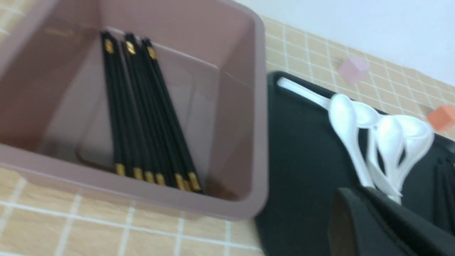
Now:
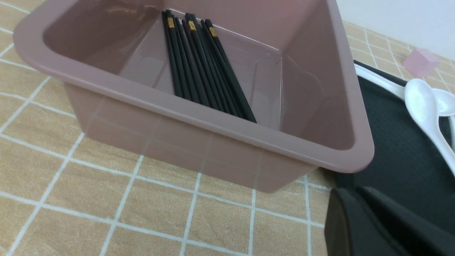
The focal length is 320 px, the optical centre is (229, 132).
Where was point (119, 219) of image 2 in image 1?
out of view
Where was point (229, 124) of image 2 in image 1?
[140, 193]
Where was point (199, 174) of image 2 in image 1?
[131, 208]
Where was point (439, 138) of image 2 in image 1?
[355, 151]
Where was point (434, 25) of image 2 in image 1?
[370, 29]
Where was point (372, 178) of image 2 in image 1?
[289, 193]
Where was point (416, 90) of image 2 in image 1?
[340, 104]
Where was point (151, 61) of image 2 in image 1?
[90, 94]
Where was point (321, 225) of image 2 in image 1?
[237, 245]
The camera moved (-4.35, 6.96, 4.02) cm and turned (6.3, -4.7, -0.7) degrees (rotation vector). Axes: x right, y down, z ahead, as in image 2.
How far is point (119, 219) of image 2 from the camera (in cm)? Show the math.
Match in image 1: out of view, so can't triangulate
Depth ≈ 21.4 cm
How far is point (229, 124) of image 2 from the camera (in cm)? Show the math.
Match in image 1: (140, 193)
Lens distortion: small
Corrected for the turn = (140, 193) rotated by (-6.3, 4.7, 0.7) degrees = (165, 228)
Disparity in y = 228 - 124 = 104 px
Pixels from centre = 228 - 132 = 96 px
Depth = (focal length · move down - pixels from centre · move ahead) / disparity = (320 · 6.96 - 96 · 4.02) / 104 = (2227.2 - 385.92) / 104 = 1841.28 / 104 = 17.7 cm
